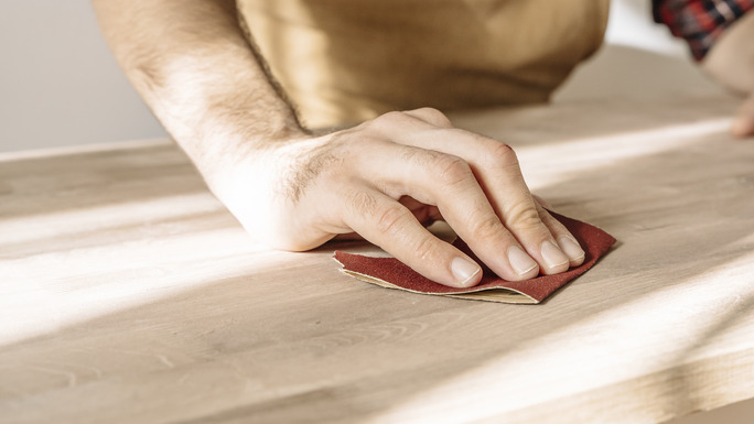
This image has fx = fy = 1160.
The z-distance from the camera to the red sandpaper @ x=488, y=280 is 53.1 cm.
